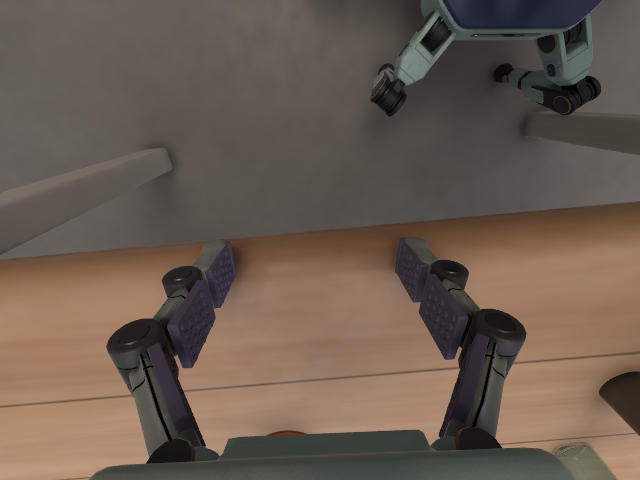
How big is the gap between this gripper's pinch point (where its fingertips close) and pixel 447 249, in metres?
0.077

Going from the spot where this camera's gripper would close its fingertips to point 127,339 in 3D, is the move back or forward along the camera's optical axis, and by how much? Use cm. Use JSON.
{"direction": "back", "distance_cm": 5.9}

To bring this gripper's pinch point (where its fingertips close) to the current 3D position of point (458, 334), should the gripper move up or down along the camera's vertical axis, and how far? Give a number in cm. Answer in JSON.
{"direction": "down", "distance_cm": 2.1}

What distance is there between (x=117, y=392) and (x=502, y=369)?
249 mm

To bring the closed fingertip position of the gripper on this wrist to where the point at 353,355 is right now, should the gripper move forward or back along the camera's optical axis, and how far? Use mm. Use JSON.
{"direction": "forward", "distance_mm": 46}

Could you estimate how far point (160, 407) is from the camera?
64mm

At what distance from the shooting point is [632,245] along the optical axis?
15.1 cm

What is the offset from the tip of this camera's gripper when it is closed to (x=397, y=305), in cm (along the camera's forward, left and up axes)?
(2.6, -5.0, -2.9)

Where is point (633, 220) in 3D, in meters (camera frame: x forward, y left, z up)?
(0.153, -0.183, 0.011)

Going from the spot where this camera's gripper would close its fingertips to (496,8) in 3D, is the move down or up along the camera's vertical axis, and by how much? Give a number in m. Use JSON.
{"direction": "up", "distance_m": 0.421}

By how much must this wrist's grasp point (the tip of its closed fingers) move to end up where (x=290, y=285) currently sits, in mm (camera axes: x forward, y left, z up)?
(16, 16, -14)

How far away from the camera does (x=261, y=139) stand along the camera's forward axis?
2.716 ft

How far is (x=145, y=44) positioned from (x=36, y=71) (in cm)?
32.1

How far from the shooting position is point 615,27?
722mm

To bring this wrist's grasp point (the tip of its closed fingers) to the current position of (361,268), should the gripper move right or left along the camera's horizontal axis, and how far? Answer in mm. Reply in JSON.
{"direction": "right", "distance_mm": 26}

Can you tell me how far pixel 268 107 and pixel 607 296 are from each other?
82.7 cm

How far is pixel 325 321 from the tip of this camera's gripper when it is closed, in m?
0.050

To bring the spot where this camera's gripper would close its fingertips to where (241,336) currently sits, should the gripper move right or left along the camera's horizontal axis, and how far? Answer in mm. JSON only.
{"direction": "left", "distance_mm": 50}

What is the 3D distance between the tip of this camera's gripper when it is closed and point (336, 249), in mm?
21

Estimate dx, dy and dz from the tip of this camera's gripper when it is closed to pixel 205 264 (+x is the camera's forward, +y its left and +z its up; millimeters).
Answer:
(-22, 50, 2)
